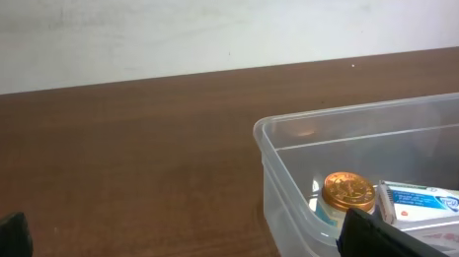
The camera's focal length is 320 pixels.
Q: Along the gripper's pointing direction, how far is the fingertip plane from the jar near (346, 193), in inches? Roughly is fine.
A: 5 in
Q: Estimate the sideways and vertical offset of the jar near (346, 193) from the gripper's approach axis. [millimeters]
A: right by 129 mm; down by 100 mm
